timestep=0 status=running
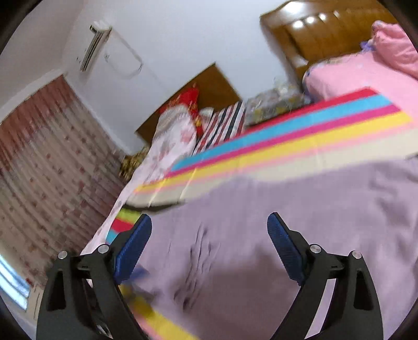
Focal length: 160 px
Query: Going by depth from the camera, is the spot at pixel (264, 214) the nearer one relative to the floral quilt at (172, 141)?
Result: Yes
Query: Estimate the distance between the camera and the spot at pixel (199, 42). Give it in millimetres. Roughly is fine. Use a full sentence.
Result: The photo places the spot at pixel (199, 42) at a depth of 1175 millimeters.
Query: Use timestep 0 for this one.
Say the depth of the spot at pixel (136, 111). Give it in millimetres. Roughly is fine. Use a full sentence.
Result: Seen from the camera, the spot at pixel (136, 111) lies at a depth of 1911 millimeters.
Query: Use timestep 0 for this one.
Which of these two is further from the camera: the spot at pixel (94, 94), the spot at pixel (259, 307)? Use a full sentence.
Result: Of the spot at pixel (94, 94) and the spot at pixel (259, 307), the one farther from the camera is the spot at pixel (94, 94).
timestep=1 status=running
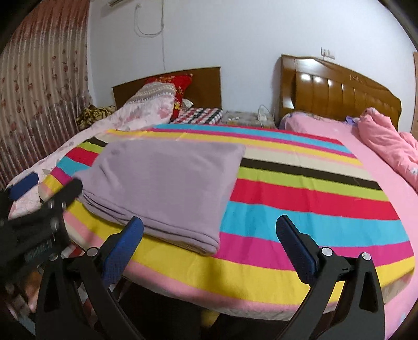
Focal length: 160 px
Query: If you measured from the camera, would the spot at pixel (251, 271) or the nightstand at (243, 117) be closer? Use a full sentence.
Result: In this photo, of the spot at pixel (251, 271) and the nightstand at (243, 117), the one closer to the camera is the spot at pixel (251, 271).
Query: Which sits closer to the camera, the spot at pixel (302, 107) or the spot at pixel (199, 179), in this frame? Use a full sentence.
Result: Looking at the spot at pixel (302, 107) and the spot at pixel (199, 179), what sits nearer the lens is the spot at pixel (199, 179).
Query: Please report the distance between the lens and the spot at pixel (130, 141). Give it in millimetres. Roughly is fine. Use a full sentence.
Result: The camera is separated from the spot at pixel (130, 141) by 362 millimeters.
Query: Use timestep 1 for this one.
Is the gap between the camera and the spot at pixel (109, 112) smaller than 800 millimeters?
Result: No
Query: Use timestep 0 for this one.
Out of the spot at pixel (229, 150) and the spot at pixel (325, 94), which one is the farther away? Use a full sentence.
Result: Between the spot at pixel (229, 150) and the spot at pixel (325, 94), the more distant from the lens is the spot at pixel (325, 94).
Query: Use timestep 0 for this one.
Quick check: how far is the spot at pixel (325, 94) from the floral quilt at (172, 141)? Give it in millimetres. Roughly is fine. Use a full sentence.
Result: The distance from the spot at pixel (325, 94) to the floral quilt at (172, 141) is 1197 millimeters.
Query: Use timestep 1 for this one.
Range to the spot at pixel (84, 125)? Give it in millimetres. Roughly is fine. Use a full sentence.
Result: The distance from the camera to the spot at pixel (84, 125) comes out to 1567 millimeters.
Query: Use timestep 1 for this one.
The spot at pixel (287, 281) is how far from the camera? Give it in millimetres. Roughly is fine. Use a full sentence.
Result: The camera is separated from the spot at pixel (287, 281) by 145 millimeters.
